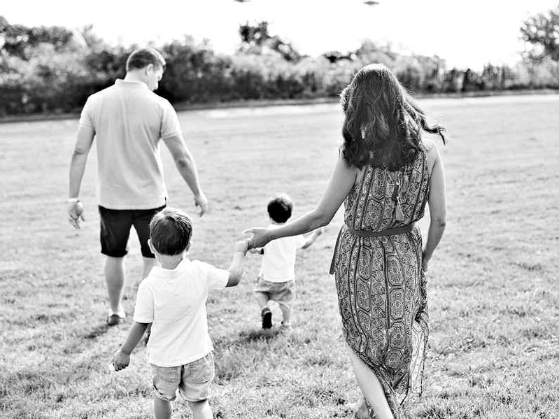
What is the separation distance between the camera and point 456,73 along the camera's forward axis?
1110 inches

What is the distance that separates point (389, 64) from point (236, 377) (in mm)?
28820

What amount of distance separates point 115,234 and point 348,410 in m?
2.23

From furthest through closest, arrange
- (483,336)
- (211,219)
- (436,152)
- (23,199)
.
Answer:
(23,199), (211,219), (483,336), (436,152)

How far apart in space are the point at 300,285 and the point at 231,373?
162 centimetres

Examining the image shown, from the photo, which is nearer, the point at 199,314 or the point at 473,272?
the point at 199,314

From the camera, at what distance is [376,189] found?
2593 mm

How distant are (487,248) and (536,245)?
19.6 inches

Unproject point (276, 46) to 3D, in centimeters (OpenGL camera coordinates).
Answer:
(-24, 1380, -4672)

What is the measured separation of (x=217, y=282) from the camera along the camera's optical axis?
269 cm

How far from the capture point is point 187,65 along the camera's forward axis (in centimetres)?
2626

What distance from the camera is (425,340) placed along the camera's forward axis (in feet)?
9.48

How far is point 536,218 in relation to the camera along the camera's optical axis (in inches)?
267

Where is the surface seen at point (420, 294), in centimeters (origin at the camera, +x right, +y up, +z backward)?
(72, -44, -284)

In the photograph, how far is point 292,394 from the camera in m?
3.28

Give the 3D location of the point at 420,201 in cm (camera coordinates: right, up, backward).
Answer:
(68, 4, -266)

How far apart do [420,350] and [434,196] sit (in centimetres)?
81

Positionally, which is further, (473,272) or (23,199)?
(23,199)

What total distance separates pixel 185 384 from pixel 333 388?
102 centimetres

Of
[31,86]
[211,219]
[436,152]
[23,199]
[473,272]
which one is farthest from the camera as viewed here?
[31,86]

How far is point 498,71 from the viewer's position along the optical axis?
93.9ft

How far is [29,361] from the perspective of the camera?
3.84 metres
